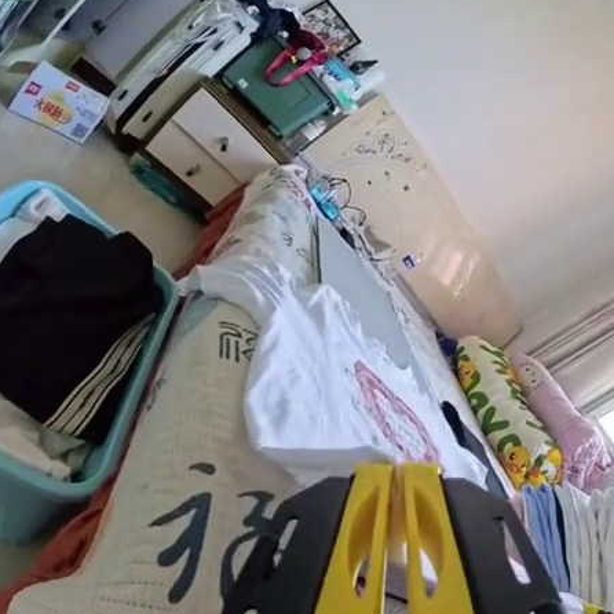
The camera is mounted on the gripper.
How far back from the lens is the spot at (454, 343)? I'd estimate 266.6 centimetres.
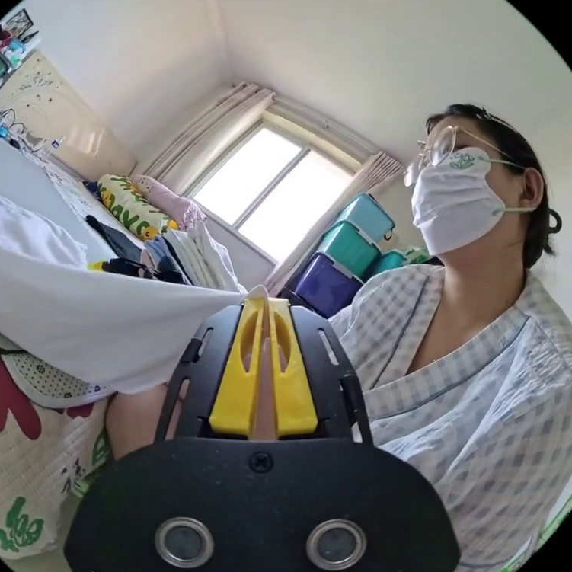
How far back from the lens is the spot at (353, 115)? I'd estimate 231.6 centimetres.
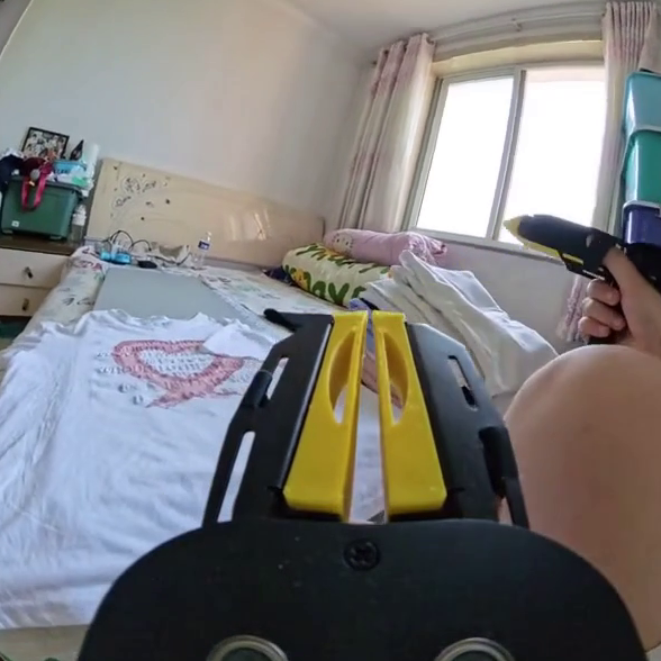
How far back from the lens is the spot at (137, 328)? I'd estimate 75.0 centimetres.
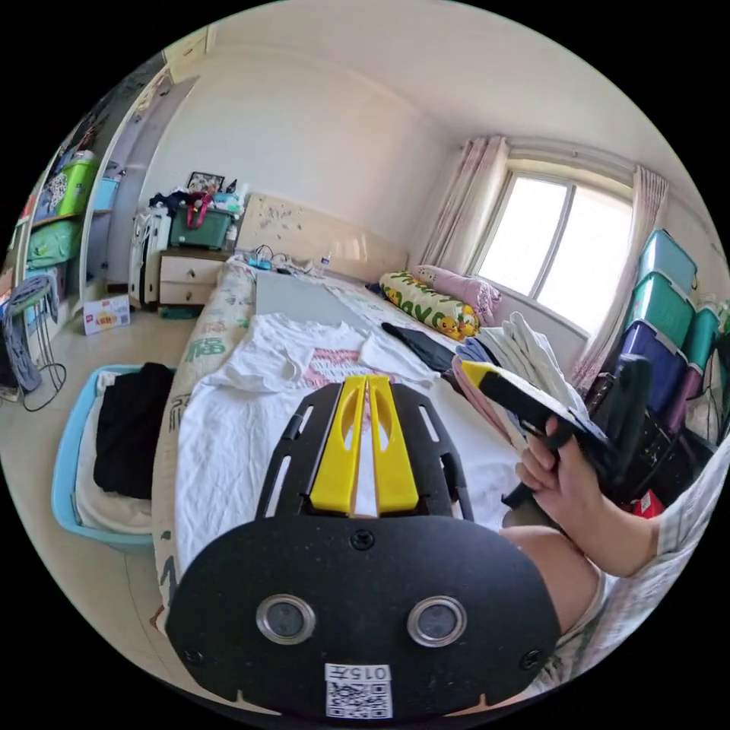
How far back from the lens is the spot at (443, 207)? I'd estimate 224.3 centimetres.
